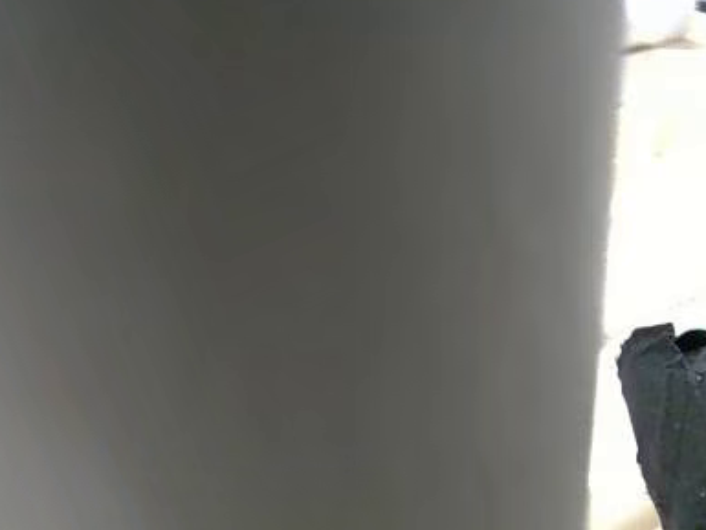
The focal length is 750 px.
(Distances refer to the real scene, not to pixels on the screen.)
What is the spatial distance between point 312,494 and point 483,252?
0.071ft

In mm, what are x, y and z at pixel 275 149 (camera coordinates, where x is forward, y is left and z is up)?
(43, 5, 7)

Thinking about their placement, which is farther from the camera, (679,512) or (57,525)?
(679,512)

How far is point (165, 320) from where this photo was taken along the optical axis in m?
0.05

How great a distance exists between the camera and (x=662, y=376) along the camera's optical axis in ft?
0.29

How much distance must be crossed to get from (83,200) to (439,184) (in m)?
0.02

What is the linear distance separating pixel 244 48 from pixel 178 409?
0.93 inches

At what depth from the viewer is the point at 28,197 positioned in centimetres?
5.7

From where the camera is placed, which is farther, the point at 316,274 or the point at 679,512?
the point at 679,512

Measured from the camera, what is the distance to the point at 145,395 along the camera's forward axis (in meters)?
0.05

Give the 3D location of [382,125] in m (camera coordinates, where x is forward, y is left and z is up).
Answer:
(0.045, -0.002, 0.008)

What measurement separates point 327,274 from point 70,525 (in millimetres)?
27

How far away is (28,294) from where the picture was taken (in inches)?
1.71

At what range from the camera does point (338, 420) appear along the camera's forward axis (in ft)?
0.17

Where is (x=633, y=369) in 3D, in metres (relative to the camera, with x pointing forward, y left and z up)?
(0.098, -0.037, -0.014)

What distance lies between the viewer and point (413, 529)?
5.8 cm

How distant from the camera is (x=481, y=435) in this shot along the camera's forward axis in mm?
64

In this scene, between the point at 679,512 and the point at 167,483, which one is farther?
the point at 679,512

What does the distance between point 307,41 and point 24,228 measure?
28 millimetres

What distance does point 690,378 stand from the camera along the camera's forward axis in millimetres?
83
